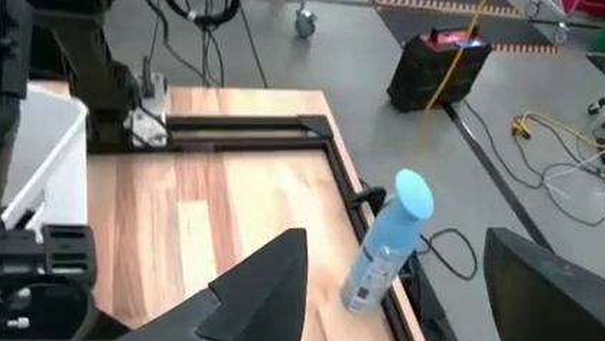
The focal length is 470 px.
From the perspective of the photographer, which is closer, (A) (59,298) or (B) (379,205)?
(A) (59,298)

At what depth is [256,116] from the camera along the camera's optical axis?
91.5 cm

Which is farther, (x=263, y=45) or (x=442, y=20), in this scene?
(x=442, y=20)

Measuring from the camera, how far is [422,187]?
0.529 m

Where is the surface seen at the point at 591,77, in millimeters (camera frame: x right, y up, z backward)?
(2315, 748, -3498)

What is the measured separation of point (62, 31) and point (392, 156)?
193.0 centimetres

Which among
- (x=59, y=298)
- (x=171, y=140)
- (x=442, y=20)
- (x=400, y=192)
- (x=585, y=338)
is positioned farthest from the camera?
(x=442, y=20)

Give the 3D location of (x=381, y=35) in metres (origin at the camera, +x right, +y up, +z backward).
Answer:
(0.554, 0.935, -3.183)

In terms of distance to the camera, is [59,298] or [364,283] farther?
[364,283]

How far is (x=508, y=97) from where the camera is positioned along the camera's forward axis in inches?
118.24

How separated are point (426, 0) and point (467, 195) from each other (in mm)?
2175

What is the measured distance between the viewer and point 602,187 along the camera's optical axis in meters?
2.553

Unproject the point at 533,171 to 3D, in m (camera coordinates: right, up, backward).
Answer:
(1.305, -0.005, -2.505)

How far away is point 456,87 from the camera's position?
2.678 m

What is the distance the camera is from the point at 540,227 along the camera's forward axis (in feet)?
7.234

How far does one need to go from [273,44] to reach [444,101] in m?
1.076

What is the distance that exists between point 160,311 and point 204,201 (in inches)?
7.63

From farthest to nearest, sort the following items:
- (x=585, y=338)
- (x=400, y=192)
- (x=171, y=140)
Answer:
(x=171, y=140) → (x=400, y=192) → (x=585, y=338)

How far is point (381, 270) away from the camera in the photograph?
1.928 feet

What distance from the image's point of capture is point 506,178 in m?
2.408

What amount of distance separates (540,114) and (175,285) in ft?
9.653

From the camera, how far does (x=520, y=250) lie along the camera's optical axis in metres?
0.085
